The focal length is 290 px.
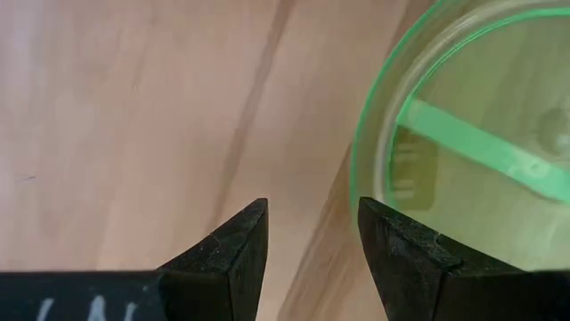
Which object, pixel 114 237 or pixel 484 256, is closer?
pixel 484 256

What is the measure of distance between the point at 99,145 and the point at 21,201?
0.05 m

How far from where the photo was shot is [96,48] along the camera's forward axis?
0.13 meters

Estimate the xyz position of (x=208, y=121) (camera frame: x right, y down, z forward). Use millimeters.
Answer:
(-36, -19, 133)

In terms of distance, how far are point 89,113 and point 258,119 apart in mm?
79

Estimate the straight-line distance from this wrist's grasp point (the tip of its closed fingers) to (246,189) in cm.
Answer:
4.3

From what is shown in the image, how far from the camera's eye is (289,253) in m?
0.15

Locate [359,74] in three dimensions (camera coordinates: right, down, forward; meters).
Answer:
(0.032, -0.039, 0.127)

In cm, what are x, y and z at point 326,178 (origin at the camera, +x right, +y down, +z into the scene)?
(1.8, 0.7, 13.7)

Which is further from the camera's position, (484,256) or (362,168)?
(362,168)

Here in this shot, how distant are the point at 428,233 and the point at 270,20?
10.3 centimetres

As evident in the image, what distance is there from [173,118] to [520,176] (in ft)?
0.54

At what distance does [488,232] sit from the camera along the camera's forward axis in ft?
0.46

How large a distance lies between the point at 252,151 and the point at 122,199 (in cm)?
7.0

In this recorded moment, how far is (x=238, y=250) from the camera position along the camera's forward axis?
66mm

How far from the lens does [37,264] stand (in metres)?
0.15

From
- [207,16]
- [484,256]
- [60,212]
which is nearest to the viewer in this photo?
[484,256]

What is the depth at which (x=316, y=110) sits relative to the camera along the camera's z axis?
13.1 cm

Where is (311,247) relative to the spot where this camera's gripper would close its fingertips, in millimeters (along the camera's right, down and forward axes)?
(2, 23, 35)

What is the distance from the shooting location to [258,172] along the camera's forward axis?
138 millimetres

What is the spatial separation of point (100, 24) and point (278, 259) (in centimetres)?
13.6

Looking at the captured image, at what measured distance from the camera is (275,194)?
0.14 meters

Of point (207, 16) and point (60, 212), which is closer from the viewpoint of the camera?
point (207, 16)

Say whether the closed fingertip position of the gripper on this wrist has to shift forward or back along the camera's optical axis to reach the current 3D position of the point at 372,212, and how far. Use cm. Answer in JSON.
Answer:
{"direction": "back", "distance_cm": 1.9}

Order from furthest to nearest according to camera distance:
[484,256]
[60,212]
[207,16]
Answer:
[60,212]
[207,16]
[484,256]

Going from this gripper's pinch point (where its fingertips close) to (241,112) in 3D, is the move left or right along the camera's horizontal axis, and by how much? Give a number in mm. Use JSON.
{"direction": "left", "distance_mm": 31}

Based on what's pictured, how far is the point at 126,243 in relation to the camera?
147mm
